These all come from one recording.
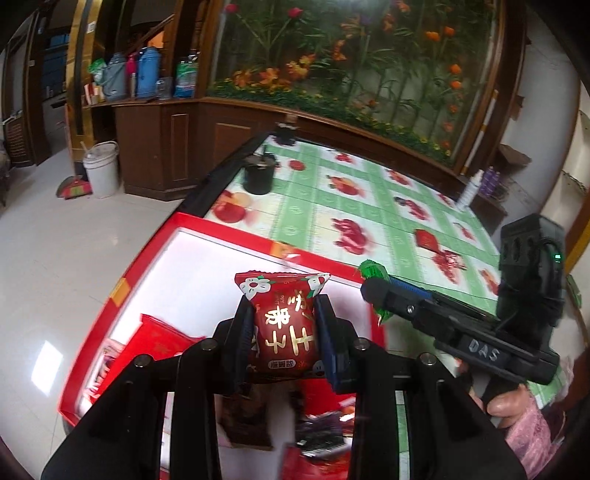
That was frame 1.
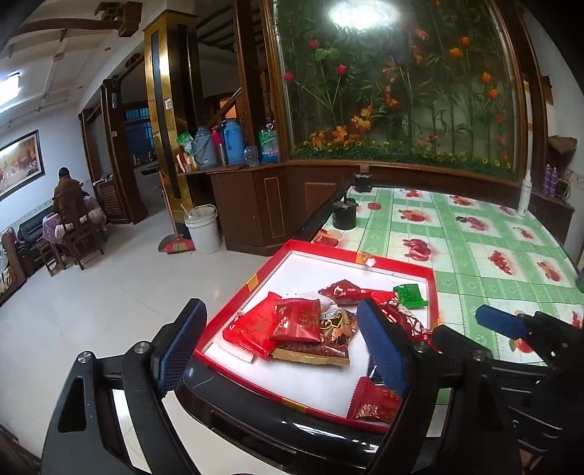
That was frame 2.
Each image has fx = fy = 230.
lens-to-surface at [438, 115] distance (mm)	1039
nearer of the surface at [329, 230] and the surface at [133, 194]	surface at [329, 230]
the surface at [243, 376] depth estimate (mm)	216
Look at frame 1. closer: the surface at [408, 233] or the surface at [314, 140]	surface at [408, 233]
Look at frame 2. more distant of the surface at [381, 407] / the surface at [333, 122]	surface at [333, 122]
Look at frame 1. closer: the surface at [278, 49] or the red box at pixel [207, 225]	red box at pixel [207, 225]
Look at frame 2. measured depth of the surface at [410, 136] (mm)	1200
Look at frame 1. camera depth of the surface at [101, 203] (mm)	1341
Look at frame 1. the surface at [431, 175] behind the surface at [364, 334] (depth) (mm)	1052
